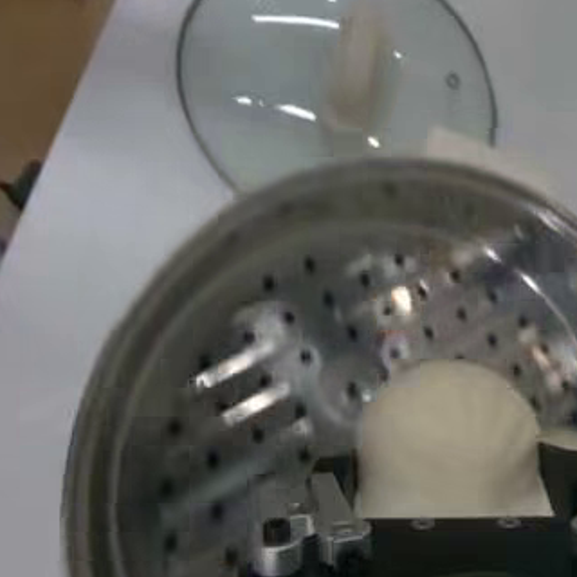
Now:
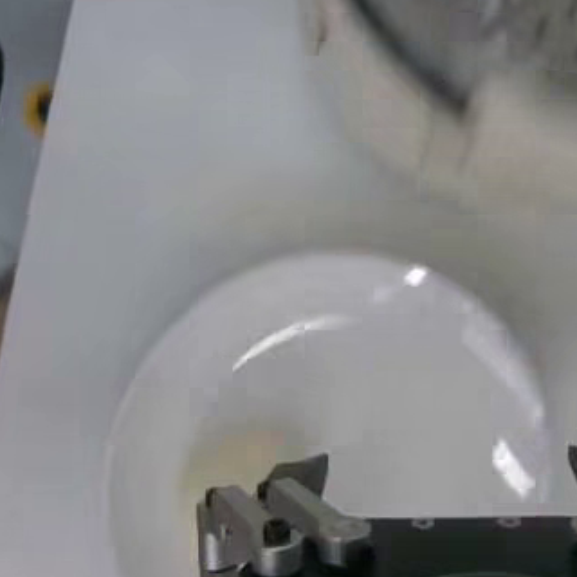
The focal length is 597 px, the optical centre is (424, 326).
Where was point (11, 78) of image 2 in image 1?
out of view
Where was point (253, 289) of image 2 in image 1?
out of view
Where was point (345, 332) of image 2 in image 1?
out of view
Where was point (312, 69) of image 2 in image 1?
hidden
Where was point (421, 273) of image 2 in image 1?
out of view
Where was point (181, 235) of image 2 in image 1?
out of view
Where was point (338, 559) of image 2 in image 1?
on the gripper
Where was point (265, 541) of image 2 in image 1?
on the gripper
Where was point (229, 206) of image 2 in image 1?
out of view
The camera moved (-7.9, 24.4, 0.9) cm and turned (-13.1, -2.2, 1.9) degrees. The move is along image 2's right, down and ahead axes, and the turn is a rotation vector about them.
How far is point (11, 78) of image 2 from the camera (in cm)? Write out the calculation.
Same point in image 1: out of view, so can't triangulate
Estimated depth: about 81.5 cm
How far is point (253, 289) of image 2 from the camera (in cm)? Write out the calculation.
Same point in image 1: out of view, so can't triangulate
Estimated depth: about 39.9 cm
